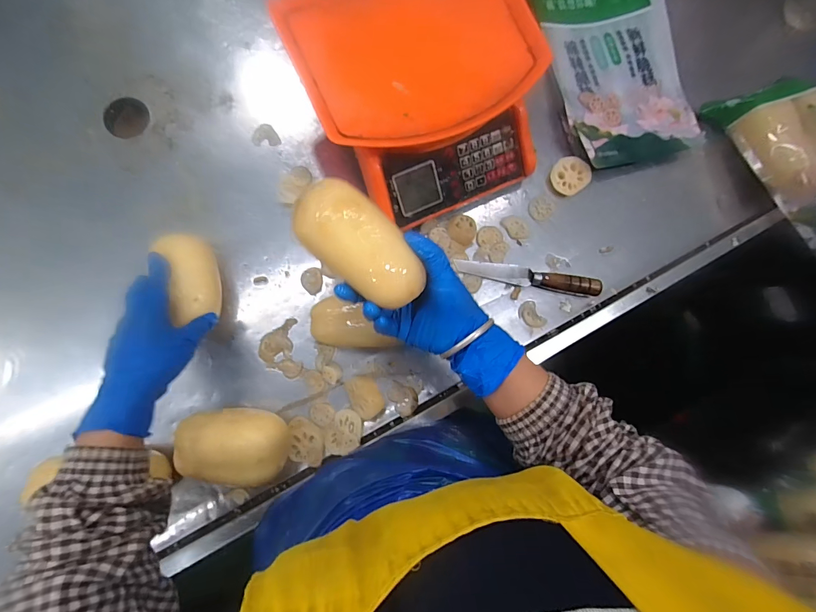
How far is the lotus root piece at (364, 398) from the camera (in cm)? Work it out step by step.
Endpoints: (354, 376), (375, 418)
Physical size: about 5.9 cm
Size in the image = sqrt((375 - 354)^2 + (418 - 376)^2) = 47 px
Focal length: about 380 px
Depth = focal length * physical size / size in the image = 380 * 5.9 / 47 = 47.7 cm
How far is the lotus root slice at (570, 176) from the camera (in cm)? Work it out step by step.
Endpoints: (549, 175), (592, 175)
Physical size: about 6.3 cm
Size in the image = 592 - 549 = 43 px
Depth = focal length * physical size / size in the image = 380 * 6.3 / 43 = 55.7 cm
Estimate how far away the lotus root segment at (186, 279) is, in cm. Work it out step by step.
Endpoints: (167, 234), (193, 320)
Physical size: about 10.6 cm
Size in the image = sqrt((193 - 167)^2 + (320 - 234)^2) = 90 px
Depth = focal length * physical size / size in the image = 380 * 10.6 / 90 = 44.8 cm
